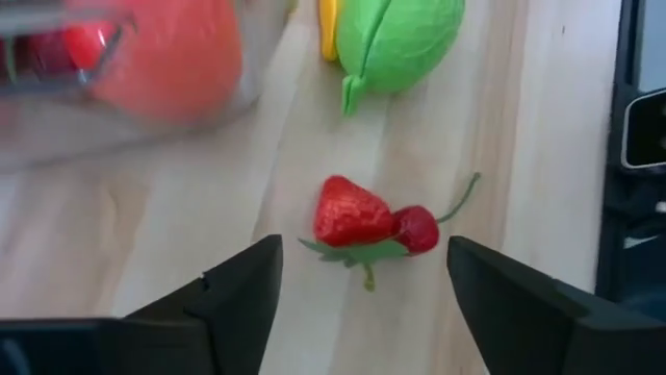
[request] From where this photo was taken, how far away is the spot at pixel (272, 294)?
[reply] 93 mm
[request] What's the z-distance of the spot at pixel (553, 74) from the camera?
[reply] 197 mm
[request] Give the pixel coordinates of a green stem.
[reply] (461, 203)
[request] Estimate depth: the red strawberry.
[reply] 133 mm
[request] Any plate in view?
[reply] no
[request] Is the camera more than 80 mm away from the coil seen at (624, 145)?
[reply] The camera can't see the coil from here.
